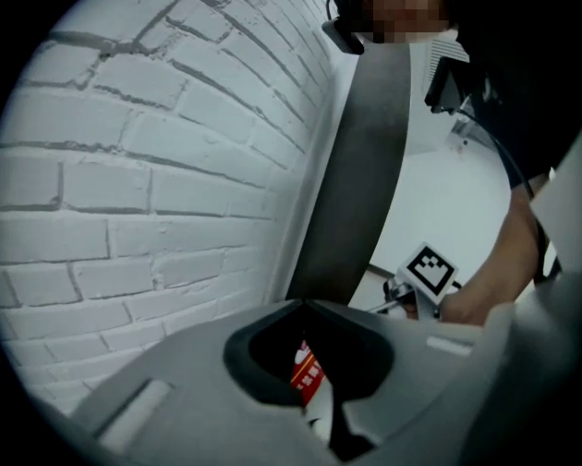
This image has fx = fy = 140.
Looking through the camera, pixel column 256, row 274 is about 13.5 in away.
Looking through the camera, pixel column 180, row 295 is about 7.6 in away.
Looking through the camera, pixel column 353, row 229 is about 13.5 in away.
